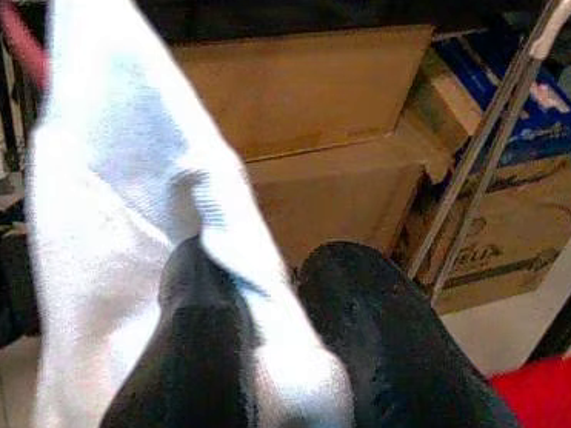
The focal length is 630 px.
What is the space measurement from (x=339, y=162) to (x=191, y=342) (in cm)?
89.2

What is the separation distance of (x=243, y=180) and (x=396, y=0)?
0.822 meters

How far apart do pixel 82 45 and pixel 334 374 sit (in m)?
0.061

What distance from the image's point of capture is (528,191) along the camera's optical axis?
3.562 feet

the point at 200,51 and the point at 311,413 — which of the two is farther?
the point at 200,51

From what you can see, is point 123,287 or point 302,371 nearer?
point 302,371

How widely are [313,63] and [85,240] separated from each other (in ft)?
2.642

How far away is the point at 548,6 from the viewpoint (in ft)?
2.596

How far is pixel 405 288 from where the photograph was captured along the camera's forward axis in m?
0.082

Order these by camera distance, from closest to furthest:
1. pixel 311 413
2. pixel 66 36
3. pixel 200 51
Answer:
1. pixel 311 413
2. pixel 66 36
3. pixel 200 51

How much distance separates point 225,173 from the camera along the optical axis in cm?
8.9

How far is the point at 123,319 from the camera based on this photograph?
10.4 cm

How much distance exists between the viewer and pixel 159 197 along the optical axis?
9.8cm

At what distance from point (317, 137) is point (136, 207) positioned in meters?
0.870

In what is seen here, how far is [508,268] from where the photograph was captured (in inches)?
46.87

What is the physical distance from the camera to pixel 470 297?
1200 mm

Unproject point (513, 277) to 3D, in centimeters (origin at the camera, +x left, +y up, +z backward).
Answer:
(-42.6, -12.0, -121.5)

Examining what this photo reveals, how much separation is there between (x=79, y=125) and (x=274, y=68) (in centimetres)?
78.1

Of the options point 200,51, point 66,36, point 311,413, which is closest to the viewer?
point 311,413

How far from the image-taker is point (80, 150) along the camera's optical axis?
0.099 meters

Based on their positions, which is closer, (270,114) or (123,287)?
(123,287)

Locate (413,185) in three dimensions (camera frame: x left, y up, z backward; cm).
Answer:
(-19.7, 4.6, -99.8)

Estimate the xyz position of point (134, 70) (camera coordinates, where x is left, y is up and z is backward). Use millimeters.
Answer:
(23, 21, -90)
